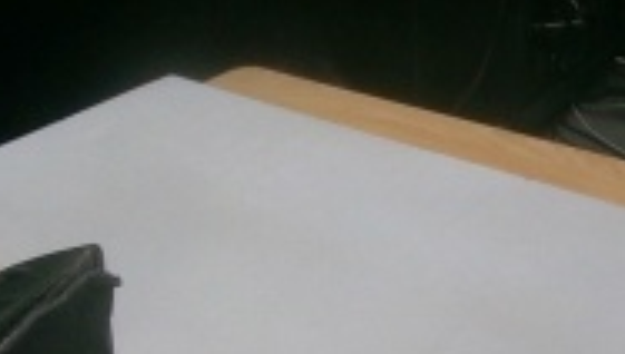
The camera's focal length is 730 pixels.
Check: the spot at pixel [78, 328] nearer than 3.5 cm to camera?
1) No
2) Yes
1
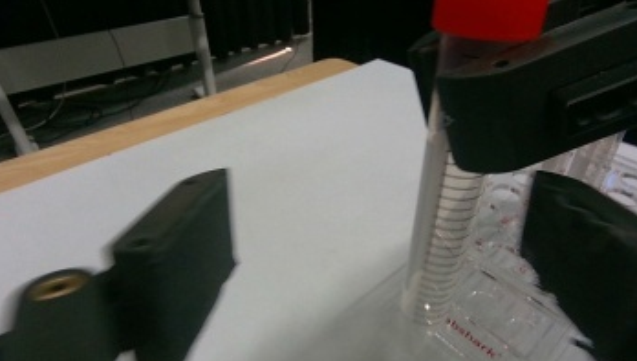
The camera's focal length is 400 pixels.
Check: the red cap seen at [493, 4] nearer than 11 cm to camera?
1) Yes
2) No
1
